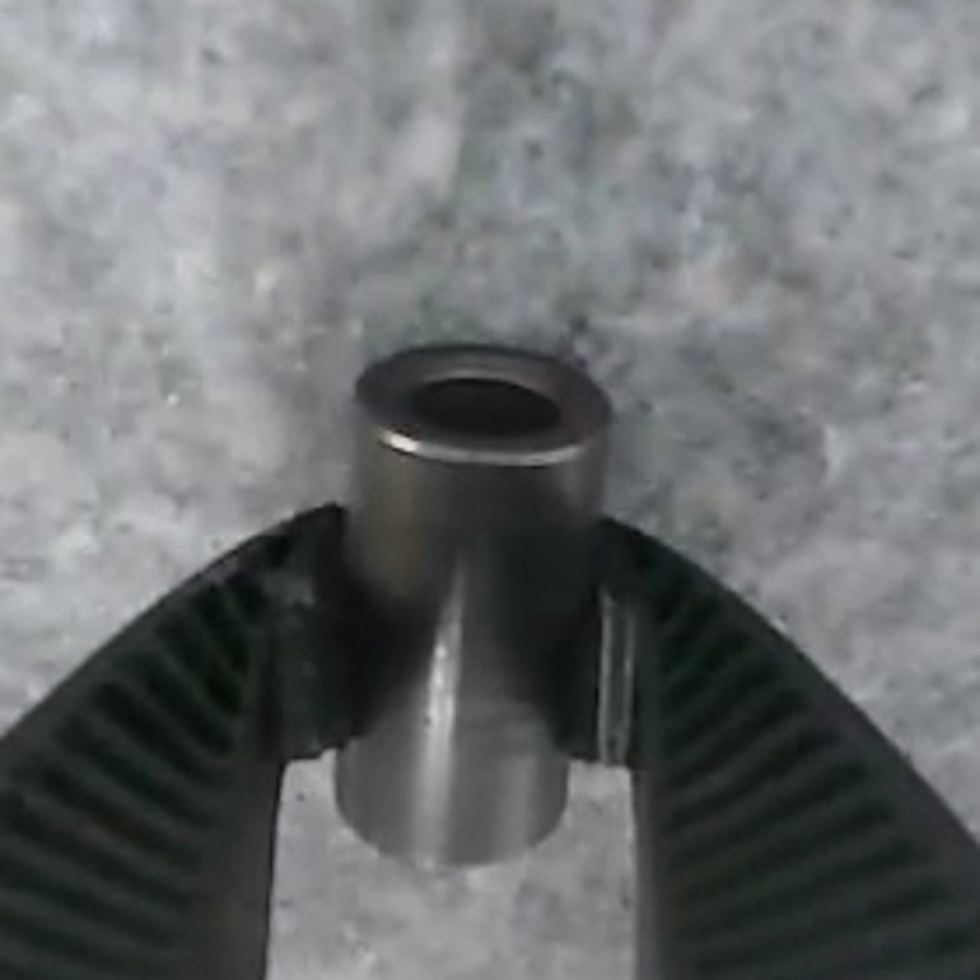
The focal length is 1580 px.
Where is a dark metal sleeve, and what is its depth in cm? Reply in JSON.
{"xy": [474, 519], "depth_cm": 10.6}
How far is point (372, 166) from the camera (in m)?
0.117
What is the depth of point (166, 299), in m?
0.122
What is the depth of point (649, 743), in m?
0.104
